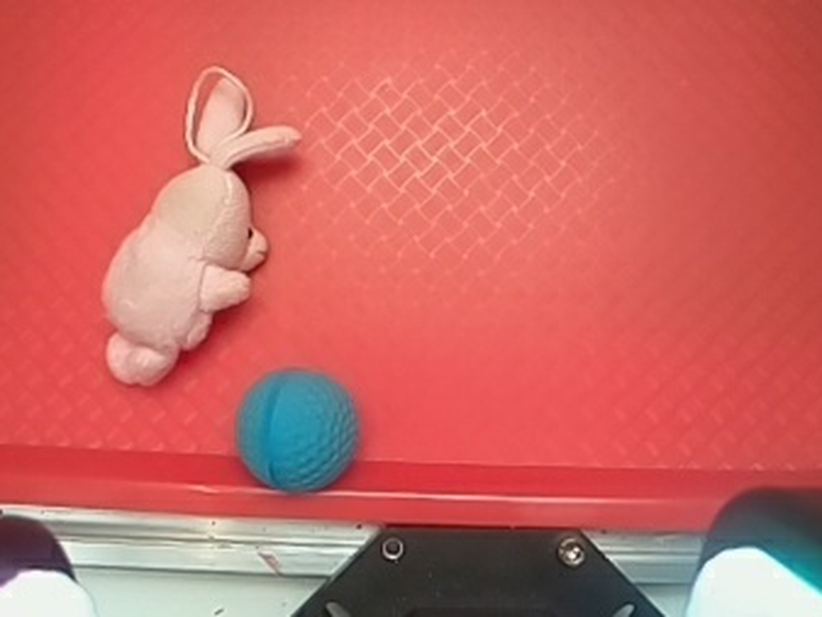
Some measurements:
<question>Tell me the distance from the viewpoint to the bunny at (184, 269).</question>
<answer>282 mm</answer>
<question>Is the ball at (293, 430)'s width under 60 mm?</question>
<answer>yes</answer>
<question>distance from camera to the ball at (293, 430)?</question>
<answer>274 mm</answer>
